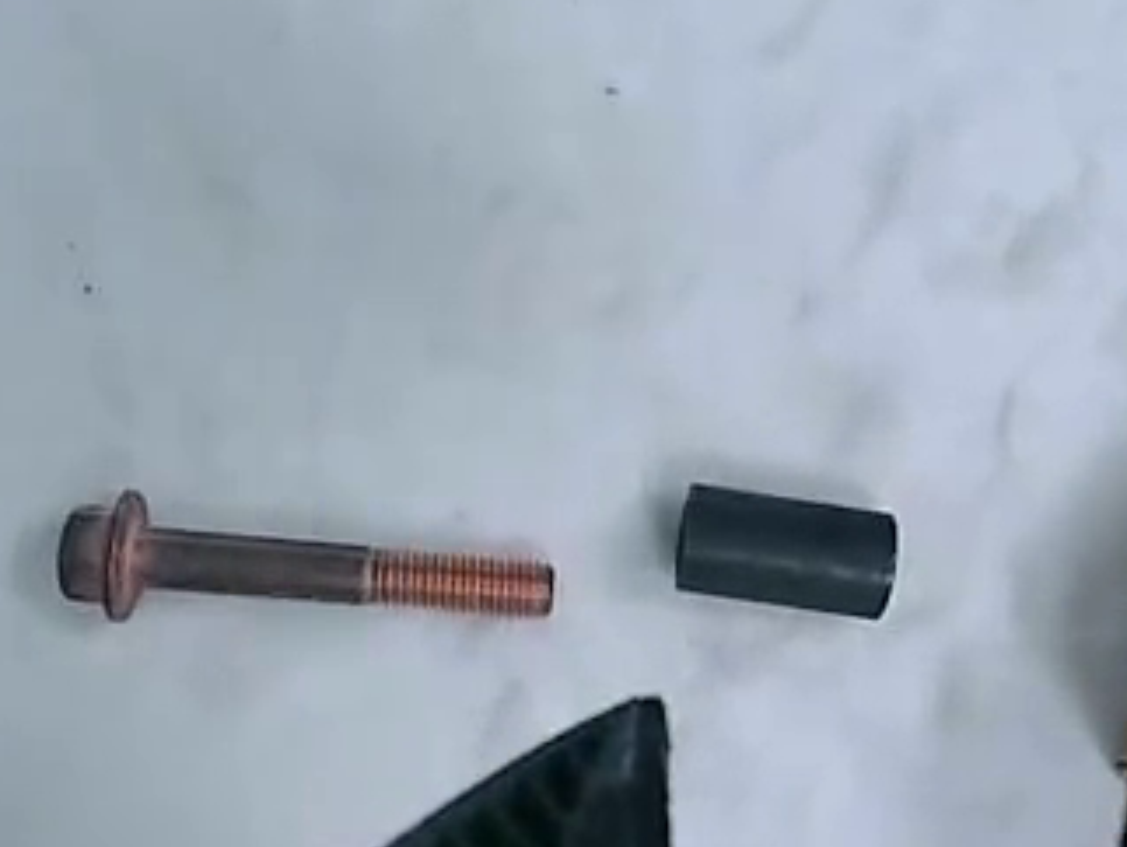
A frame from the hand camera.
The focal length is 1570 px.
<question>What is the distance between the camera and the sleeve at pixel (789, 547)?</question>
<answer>24.9 centimetres</answer>
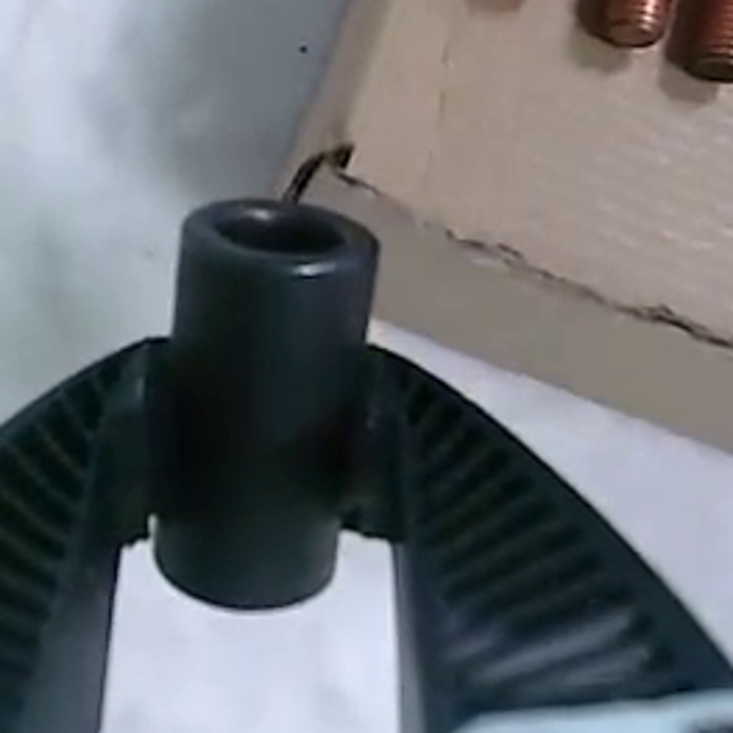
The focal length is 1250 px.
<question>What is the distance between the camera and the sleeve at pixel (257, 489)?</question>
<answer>12.3 centimetres</answer>
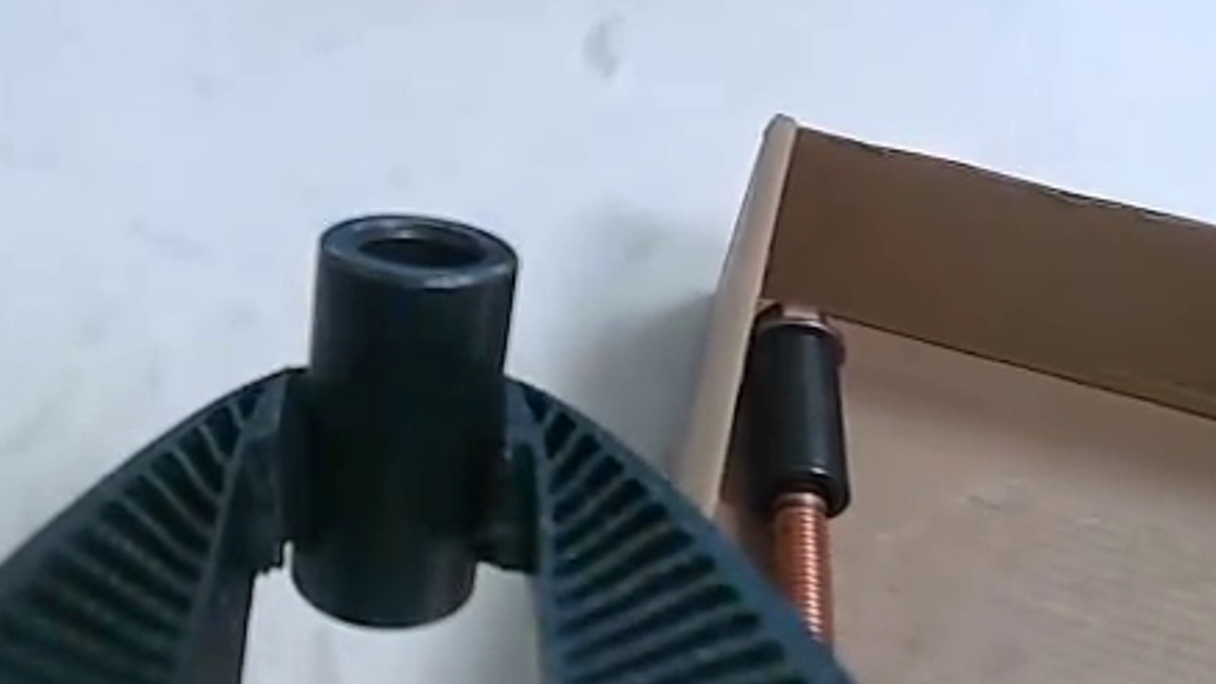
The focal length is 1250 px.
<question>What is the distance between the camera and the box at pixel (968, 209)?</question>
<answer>25.1 centimetres</answer>
